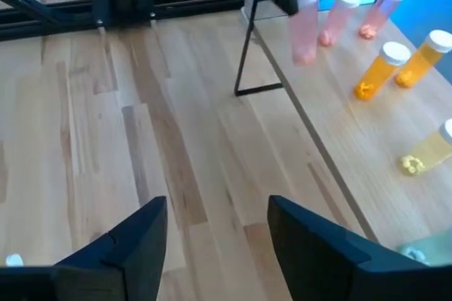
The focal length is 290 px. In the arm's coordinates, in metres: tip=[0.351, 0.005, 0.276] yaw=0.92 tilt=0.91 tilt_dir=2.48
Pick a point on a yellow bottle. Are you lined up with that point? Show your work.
Yellow bottle: pixel (440, 43)
Spot straight below the gripper: (199, 294)
Offset right in the picture ≈ 0.243 m
Offset up in the picture ≈ 0.211 m
Picture right, in the arm's axes = (cos(yaw), sin(yaw)) = (cos(0.92), sin(0.92)) = (0.606, 0.796)
Picture up, in the arm's axes = (-sin(yaw), cos(yaw)) = (-0.796, 0.606)
Move = offset right · picture right + offset up · picture up = 0.243 · (0.606, 0.796) + 0.211 · (-0.796, 0.606) = (-0.021, 0.321) m
Goal = tip + move = (0.351, 0.005) + (-0.021, 0.321) = (0.330, 0.326) m
Distance to move = √((-0.021)² + 0.321²) = 0.322 m
Lined up (within 0.02 m)? 0.322 ≥ 0.02, so no
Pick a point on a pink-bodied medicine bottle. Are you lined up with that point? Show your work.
Pink-bodied medicine bottle: pixel (331, 35)
Spot straight below the gripper: (199, 294)
Offset right in the picture ≈ 0.171 m
Offset up in the picture ≈ 0.292 m
Picture right, in the arm's axes = (cos(yaw), sin(yaw)) = (cos(0.92), sin(0.92)) = (0.606, 0.796)
Picture up, in the arm's axes = (-sin(yaw), cos(yaw)) = (-0.796, 0.606)
Move = offset right · picture right + offset up · picture up = 0.171 · (0.606, 0.796) + 0.292 · (-0.796, 0.606) = (-0.129, 0.313) m
Goal = tip + move = (0.351, 0.005) + (-0.129, 0.313) = (0.222, 0.318) m
Distance to move = √((-0.129)² + 0.313²) = 0.339 m
Lined up (within 0.02 m)? 0.339 ≥ 0.02, so no
